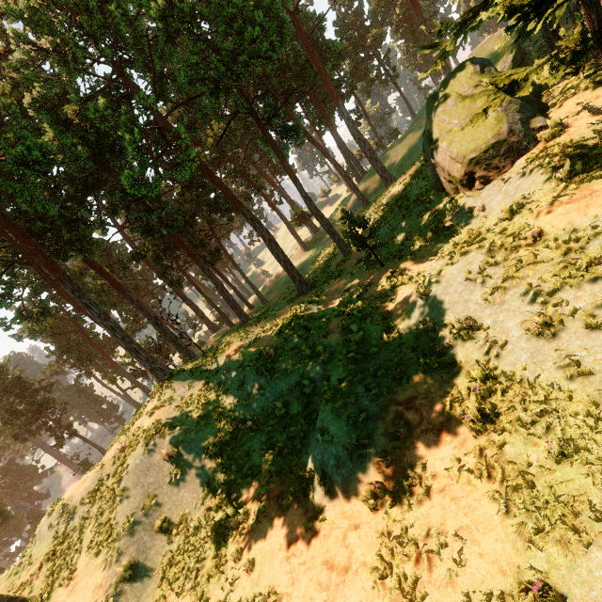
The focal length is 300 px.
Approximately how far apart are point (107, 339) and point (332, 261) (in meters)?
56.7

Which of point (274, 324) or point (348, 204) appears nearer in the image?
point (274, 324)

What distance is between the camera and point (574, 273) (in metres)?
6.00

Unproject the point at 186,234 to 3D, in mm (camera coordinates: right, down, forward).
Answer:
(-14238, -8262, 37500)

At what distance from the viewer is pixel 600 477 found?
13.8ft

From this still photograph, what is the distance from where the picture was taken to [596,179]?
7.21 metres

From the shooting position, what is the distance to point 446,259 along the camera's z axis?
32.1ft

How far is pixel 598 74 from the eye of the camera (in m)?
10.2

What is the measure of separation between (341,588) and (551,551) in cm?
385

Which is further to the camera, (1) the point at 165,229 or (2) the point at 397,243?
(1) the point at 165,229

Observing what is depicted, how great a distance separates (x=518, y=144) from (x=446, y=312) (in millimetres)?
6444

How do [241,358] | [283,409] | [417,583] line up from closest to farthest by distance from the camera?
1. [417,583]
2. [283,409]
3. [241,358]

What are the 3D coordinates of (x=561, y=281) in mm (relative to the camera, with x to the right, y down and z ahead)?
(5296, -393, 6129)

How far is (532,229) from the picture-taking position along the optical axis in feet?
24.2

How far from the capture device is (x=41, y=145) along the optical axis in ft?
45.8

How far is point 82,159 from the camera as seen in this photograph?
46.4 feet

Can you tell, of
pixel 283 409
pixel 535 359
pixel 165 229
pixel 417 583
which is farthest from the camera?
pixel 165 229

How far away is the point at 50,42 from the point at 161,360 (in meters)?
49.7

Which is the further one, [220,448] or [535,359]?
[220,448]

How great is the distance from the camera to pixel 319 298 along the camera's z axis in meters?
17.2

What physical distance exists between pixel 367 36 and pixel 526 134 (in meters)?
62.7

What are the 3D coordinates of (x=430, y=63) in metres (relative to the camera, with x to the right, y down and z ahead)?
(28.84, -52.97, 67.12)

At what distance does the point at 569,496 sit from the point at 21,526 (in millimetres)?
83807
